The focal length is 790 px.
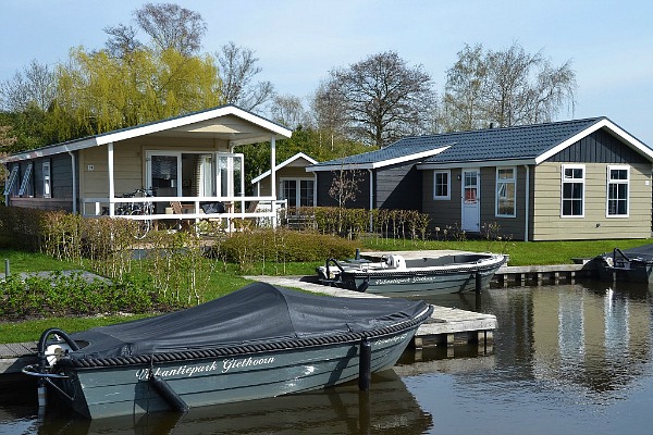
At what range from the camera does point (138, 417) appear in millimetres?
8352

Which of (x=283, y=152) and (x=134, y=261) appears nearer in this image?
(x=134, y=261)

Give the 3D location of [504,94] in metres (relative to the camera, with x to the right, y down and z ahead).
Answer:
(10.73, -7.45, 47.47)

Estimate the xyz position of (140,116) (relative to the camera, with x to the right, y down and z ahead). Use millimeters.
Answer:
(-9050, -4910, 38406)

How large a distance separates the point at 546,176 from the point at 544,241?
196 cm

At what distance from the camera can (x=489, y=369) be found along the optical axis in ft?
35.2

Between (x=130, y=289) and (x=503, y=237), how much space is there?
14618 millimetres

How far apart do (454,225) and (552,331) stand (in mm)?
13517

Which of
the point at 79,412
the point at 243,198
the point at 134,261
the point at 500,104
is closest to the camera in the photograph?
the point at 79,412

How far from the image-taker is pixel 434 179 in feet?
90.4

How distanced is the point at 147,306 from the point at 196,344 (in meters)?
3.46

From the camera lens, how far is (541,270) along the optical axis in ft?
65.6

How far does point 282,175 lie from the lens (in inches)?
1318

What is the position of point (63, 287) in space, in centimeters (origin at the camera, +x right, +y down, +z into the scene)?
(-402, 107, 1203)

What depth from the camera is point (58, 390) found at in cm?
837

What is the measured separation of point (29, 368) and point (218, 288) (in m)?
5.64

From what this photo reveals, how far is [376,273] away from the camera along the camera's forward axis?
15289 millimetres

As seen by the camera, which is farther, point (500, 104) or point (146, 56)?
point (500, 104)

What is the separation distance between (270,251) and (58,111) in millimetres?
21864

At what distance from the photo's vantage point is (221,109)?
2006 cm

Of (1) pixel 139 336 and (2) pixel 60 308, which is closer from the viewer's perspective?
(1) pixel 139 336

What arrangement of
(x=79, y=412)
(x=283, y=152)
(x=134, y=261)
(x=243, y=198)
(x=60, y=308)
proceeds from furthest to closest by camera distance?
(x=283, y=152)
(x=243, y=198)
(x=134, y=261)
(x=60, y=308)
(x=79, y=412)

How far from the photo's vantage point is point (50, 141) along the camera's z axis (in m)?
37.4
